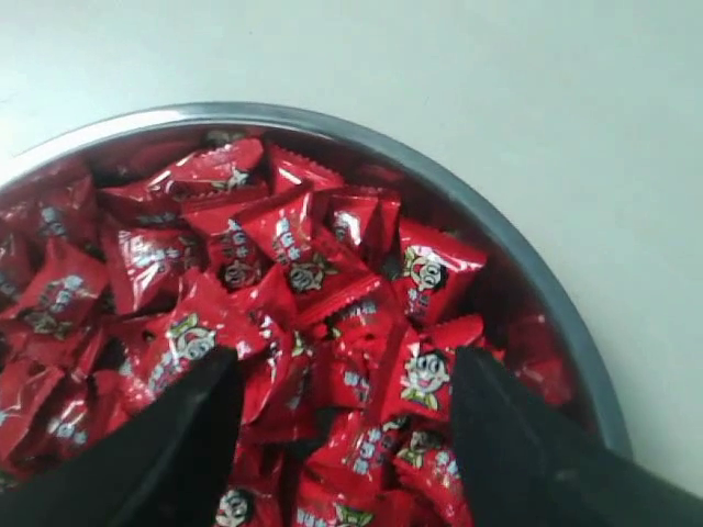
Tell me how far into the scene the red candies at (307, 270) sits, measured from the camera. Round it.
17 cm.
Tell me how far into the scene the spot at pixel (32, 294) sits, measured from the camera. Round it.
17 cm.
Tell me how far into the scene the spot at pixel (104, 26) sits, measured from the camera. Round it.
24 cm.
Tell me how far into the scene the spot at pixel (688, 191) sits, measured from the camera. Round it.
21 cm.
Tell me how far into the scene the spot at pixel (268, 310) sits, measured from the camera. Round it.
17 cm.
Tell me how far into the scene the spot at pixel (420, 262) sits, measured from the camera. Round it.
17 cm.
